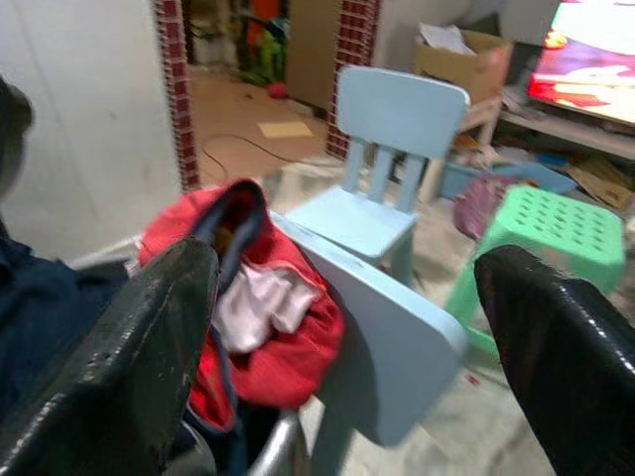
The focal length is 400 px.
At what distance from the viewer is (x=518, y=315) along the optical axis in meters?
0.081

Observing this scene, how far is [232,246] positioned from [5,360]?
0.181 meters

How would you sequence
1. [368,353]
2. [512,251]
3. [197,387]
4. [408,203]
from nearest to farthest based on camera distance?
[512,251], [197,387], [368,353], [408,203]

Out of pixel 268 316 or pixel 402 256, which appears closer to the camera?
pixel 268 316

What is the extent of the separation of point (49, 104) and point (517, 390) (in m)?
1.167

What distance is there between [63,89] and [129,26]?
22.9cm

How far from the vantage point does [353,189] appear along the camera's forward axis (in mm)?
1208

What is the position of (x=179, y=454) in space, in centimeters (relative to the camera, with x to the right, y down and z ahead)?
(-9.7, 15.1, 27.8)

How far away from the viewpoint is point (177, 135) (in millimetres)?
1199

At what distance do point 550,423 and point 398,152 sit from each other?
1.122 meters

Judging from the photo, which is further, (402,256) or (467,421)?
(402,256)

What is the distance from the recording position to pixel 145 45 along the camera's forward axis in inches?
41.24

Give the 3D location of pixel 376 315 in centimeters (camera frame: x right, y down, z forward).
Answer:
(5.6, 7.7, 38.9)

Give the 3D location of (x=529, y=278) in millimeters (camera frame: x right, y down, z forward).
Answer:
(41, 8, 78)

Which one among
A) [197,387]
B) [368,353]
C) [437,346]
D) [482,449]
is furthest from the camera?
[482,449]

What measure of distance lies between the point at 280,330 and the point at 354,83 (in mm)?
914

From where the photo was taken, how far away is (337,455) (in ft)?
1.641

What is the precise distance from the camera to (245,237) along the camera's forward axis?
0.374 meters

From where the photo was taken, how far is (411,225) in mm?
1089

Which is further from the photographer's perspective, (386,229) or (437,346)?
(386,229)

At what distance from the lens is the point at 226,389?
0.313m

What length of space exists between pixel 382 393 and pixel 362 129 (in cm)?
86.6

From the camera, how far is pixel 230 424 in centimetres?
30.5
